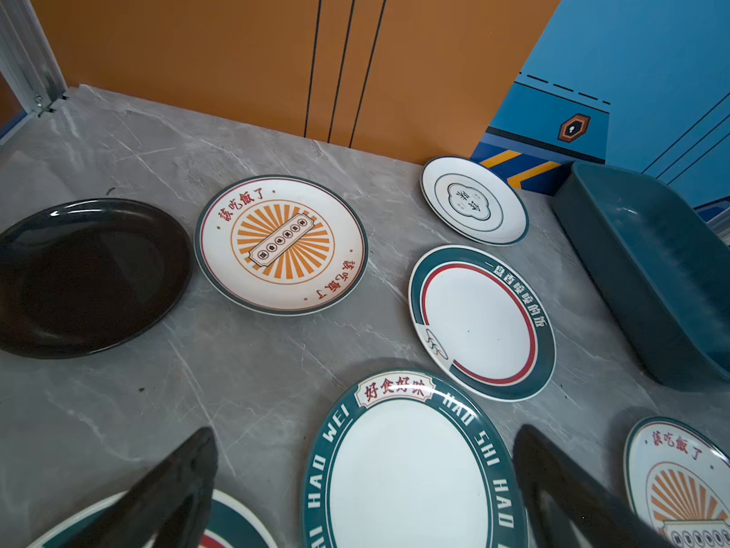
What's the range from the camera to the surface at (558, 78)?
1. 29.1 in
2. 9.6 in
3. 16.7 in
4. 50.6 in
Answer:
3
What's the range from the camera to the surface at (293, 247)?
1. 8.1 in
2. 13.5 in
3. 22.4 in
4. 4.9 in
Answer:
2
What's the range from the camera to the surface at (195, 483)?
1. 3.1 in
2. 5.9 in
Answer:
1
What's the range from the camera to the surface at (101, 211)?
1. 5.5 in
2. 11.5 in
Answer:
2
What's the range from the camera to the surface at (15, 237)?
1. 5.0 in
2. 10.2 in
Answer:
2
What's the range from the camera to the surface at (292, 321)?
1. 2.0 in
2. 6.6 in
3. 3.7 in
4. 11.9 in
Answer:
4
